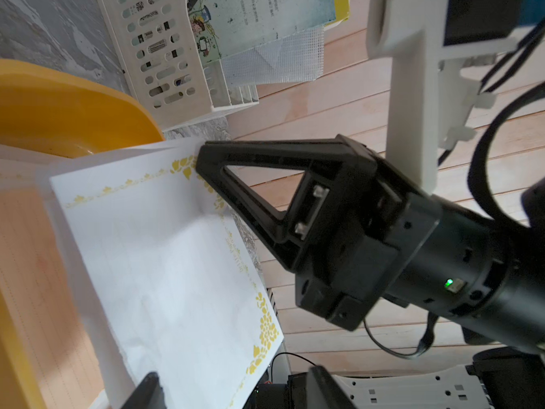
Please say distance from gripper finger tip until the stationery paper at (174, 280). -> around 56 millimetres
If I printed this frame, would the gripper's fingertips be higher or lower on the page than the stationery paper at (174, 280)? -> lower
